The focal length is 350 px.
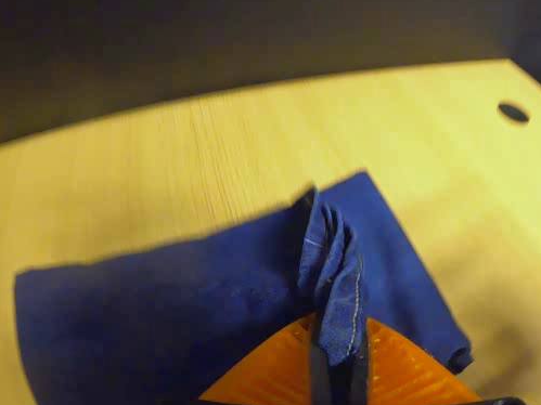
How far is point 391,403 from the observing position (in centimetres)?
8.1

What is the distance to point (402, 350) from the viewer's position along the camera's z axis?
0.114 m

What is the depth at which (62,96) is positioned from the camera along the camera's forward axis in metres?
0.289

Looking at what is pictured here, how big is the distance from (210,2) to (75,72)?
144mm

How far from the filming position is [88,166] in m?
0.289

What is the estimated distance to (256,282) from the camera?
0.205 m

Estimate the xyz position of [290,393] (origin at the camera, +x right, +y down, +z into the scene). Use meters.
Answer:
(0.002, 0.065, 0.091)

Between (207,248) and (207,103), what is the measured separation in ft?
0.597

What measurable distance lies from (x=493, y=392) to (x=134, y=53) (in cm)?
41.0

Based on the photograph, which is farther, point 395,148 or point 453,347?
point 395,148

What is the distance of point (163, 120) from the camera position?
0.320 metres

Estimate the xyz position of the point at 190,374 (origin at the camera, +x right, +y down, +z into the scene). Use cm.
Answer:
(-5.1, 10.9, 17.3)

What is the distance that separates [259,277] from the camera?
20.6cm

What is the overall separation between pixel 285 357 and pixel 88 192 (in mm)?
235

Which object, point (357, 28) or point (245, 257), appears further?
point (357, 28)

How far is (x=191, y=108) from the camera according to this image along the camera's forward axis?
0.330 m

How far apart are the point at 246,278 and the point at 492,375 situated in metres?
0.179

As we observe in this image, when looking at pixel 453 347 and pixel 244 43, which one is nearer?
pixel 453 347

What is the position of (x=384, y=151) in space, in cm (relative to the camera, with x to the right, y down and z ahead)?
(9.9, -5.1, 29.4)

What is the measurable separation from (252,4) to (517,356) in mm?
374

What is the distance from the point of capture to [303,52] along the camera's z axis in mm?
329
